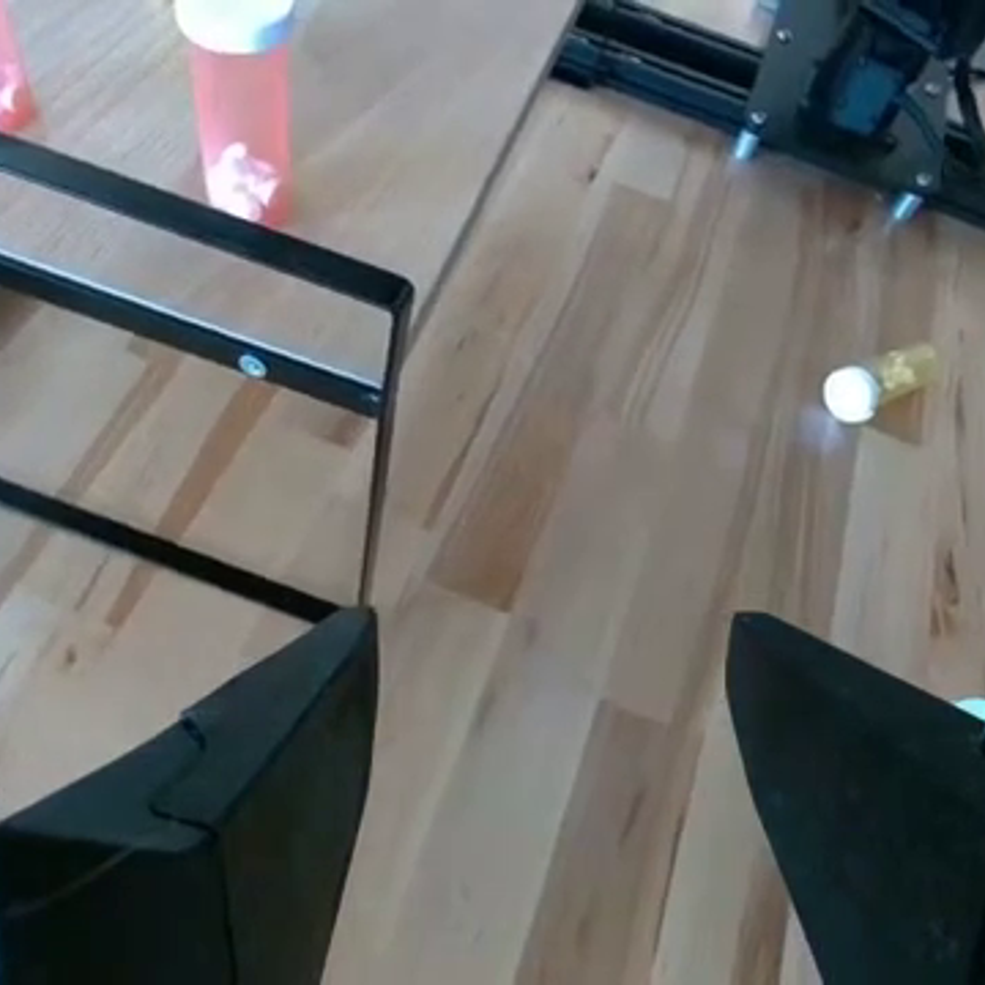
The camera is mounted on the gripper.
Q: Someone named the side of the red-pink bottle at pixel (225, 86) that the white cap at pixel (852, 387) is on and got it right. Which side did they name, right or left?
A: right
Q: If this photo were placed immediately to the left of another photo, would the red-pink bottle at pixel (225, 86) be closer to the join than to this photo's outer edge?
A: no
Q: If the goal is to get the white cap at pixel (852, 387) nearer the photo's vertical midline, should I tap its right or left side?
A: right
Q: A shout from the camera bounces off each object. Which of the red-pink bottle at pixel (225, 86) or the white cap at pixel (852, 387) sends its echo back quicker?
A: the red-pink bottle
